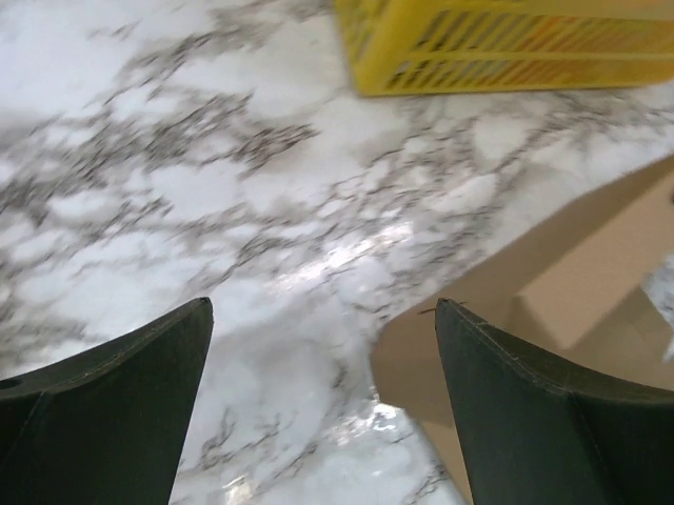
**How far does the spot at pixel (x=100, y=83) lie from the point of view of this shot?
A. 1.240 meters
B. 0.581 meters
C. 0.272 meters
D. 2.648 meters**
C.

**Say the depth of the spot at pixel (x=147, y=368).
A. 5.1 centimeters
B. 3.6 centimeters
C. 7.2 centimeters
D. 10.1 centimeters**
D.

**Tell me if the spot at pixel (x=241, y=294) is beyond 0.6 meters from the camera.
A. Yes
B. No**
B.

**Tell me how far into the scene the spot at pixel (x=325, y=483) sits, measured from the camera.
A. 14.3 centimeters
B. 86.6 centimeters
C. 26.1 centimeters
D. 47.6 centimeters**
C.

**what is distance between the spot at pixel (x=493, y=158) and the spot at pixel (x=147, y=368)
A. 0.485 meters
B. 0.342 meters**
B.

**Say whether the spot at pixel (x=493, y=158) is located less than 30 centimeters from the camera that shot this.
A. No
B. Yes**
A.

